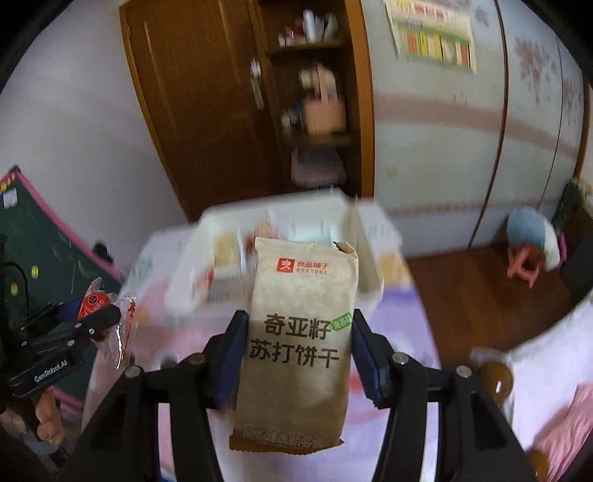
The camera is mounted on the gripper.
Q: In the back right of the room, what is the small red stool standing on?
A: The small red stool is standing on the brown wooden floor.
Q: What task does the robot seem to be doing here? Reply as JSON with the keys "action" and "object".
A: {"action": "holding and moving", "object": "snack package"}
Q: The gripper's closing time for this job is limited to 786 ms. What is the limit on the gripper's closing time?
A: 786 ms
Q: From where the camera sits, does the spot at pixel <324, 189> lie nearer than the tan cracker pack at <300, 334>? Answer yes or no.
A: no
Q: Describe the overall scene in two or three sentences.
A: Black robot grippers are at work in a home-like room, with one holding a packaged item up close and another at the left holding a clear and red wrapper. Behind them is a table with a patterned cover and a white bin containing several items. A brown wooden door, open shelves and pale patterned panels line the back of the room.
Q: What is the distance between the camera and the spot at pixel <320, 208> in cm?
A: approximately 44.7 cm
